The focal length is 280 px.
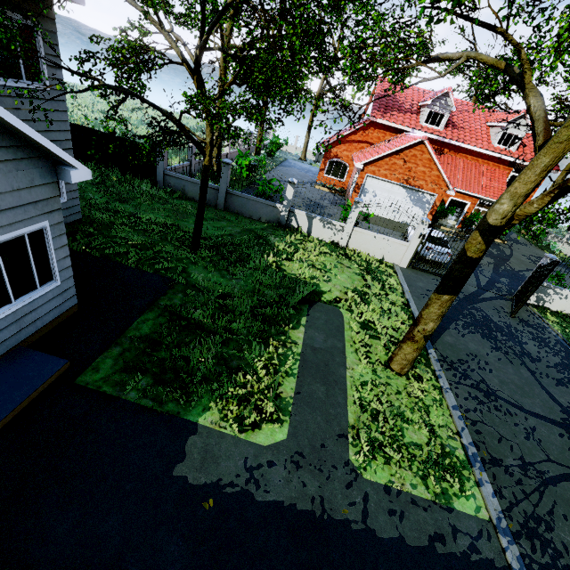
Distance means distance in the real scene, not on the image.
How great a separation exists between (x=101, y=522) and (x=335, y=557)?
129 inches

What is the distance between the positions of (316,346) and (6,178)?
23.0ft

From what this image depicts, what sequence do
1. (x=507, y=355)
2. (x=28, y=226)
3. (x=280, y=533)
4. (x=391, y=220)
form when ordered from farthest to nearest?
1. (x=391, y=220)
2. (x=507, y=355)
3. (x=28, y=226)
4. (x=280, y=533)

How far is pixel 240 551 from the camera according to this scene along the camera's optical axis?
3926mm

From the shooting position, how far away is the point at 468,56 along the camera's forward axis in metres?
7.59

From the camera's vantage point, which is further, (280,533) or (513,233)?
(513,233)

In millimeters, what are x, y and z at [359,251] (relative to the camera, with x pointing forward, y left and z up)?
(14555, -3798, 1706)

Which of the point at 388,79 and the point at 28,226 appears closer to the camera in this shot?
the point at 28,226

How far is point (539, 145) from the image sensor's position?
5332 mm

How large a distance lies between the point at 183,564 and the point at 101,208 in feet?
38.3

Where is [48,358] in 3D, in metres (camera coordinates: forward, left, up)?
(5.32, 4.41, -1.37)

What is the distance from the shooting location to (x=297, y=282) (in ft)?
31.7

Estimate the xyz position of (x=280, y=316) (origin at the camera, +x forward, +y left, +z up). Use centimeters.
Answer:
(841, 12, -93)

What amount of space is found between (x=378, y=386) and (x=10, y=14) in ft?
39.2

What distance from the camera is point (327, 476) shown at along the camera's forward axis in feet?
16.6

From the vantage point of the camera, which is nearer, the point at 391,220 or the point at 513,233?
the point at 391,220

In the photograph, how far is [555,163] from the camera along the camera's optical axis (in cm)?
507

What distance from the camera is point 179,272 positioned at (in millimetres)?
9117

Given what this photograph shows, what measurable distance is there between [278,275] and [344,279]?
2951 millimetres

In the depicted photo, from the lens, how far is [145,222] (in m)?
11.2

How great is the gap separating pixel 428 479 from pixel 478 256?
15.1 ft

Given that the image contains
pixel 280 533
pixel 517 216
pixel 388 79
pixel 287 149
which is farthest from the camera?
pixel 287 149

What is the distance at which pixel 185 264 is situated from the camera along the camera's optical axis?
9.53 meters
